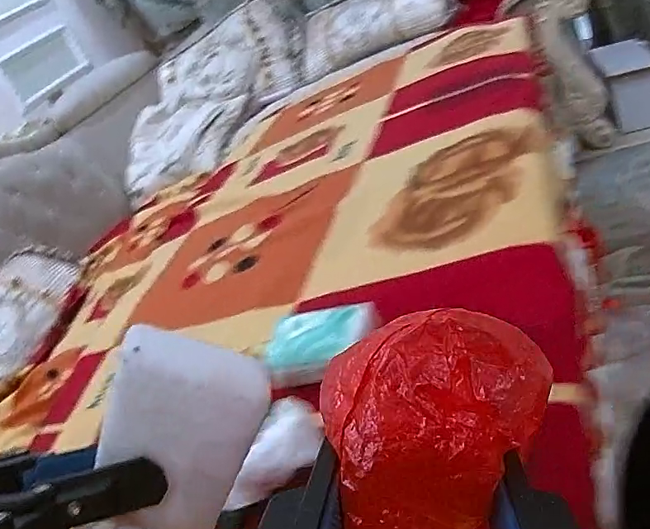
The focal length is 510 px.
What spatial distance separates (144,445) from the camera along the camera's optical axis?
17.2cm

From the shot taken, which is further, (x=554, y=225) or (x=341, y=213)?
(x=341, y=213)

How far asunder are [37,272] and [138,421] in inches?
52.69

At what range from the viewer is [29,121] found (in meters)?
1.739

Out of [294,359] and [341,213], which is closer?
[294,359]

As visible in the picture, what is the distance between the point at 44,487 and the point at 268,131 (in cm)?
103.2

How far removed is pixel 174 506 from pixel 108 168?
1.918m

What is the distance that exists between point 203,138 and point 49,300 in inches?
32.71

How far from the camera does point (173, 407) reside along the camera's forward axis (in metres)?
0.170

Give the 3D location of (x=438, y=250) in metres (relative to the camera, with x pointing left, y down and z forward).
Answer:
(-0.090, -0.012, 0.404)

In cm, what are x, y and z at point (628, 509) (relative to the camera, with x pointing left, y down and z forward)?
(-14.0, 11.4, 18.8)

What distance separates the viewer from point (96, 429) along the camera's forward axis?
49.9 centimetres

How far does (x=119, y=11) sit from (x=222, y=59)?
2.659ft

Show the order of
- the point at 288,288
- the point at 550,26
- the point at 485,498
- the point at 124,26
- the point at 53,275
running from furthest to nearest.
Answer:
the point at 124,26, the point at 53,275, the point at 550,26, the point at 288,288, the point at 485,498

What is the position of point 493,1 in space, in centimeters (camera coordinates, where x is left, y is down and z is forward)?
(-48.8, -84.1, 138.7)

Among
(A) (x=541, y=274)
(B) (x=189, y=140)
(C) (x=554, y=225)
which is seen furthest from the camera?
(B) (x=189, y=140)

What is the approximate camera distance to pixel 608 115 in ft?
4.101

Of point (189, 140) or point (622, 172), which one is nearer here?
point (622, 172)

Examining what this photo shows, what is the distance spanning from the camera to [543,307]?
0.297 m

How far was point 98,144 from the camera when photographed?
186.4cm

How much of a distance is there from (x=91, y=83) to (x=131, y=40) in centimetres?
49.9

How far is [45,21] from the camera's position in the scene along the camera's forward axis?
6.300ft

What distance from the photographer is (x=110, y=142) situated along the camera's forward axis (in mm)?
1915
